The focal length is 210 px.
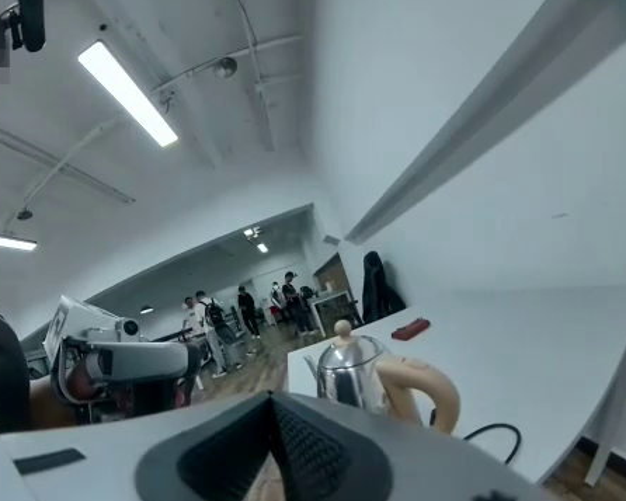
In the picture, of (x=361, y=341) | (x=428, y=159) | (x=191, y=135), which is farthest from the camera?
(x=191, y=135)

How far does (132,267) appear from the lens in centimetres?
254.6

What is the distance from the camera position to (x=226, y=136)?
2.601m

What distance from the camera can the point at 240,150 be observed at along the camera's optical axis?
2979 millimetres

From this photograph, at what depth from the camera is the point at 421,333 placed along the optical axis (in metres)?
0.723

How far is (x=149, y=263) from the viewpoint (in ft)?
8.468

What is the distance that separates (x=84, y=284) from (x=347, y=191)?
4.432m

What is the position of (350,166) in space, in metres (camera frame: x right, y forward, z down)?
(0.334, 1.857, -0.733)

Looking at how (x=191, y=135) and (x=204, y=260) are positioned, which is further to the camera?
(x=204, y=260)

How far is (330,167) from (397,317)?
1.801m

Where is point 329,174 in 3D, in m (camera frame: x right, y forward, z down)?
(0.200, 2.480, -0.879)

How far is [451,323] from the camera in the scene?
710mm

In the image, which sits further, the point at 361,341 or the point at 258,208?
the point at 258,208

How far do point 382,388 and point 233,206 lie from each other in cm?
296.2

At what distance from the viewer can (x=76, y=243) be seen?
8.021 feet

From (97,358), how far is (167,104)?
95.88 inches

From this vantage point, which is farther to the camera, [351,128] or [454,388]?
[351,128]

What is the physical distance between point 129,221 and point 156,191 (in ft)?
2.180

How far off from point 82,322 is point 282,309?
4787 mm

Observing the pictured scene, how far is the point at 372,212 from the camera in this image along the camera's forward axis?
1.912 meters

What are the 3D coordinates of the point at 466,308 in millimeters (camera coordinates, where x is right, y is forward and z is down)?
(656, 806, 216)

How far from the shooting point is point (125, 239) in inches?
102.59

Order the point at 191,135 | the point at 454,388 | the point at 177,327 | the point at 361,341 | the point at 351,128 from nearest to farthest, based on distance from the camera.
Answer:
the point at 454,388
the point at 361,341
the point at 351,128
the point at 191,135
the point at 177,327
